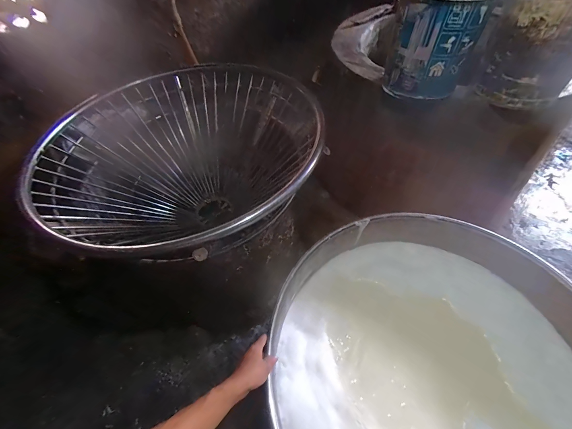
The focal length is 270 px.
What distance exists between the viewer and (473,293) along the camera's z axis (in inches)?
30.91

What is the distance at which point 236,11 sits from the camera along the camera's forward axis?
5.153 feet

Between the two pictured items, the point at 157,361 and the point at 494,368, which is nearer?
the point at 494,368

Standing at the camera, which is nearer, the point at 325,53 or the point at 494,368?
the point at 494,368

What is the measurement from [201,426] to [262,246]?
0.514 m

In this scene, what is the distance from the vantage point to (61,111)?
2.736 ft

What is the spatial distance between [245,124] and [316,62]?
1.302 metres

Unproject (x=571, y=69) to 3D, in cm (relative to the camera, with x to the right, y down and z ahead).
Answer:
(85.8, -43.7, 81.0)

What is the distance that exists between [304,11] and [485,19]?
1.369 metres

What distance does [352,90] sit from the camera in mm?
1207

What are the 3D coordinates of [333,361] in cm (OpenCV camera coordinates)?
(12.5, 39.2, 72.0)

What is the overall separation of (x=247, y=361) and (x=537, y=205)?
217.2 centimetres

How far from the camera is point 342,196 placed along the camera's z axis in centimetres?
151.0

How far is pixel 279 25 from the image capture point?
1.800 m

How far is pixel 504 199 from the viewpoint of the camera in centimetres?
134.9

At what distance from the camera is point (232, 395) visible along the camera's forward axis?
1.518ft

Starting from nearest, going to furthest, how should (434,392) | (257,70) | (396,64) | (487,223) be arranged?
1. (434,392)
2. (396,64)
3. (257,70)
4. (487,223)

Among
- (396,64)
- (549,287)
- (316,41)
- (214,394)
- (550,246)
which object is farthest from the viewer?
(316,41)

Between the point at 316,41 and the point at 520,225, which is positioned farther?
the point at 316,41

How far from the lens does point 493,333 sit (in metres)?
0.732

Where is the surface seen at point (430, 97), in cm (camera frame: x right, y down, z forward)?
(51.0, -41.4, 95.6)

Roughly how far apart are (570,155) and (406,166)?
164.6 centimetres

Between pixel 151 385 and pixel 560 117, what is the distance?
81.43 inches
